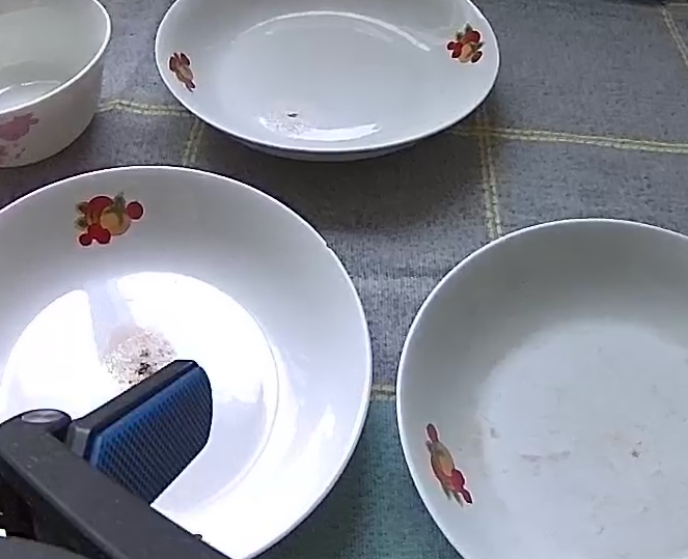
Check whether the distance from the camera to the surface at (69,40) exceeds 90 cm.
no

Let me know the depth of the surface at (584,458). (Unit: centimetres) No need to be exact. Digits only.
28

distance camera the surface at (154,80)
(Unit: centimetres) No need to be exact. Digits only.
41

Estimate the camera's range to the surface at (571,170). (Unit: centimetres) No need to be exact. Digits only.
39

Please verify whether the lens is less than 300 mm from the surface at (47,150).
no

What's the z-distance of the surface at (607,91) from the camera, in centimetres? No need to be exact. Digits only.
43

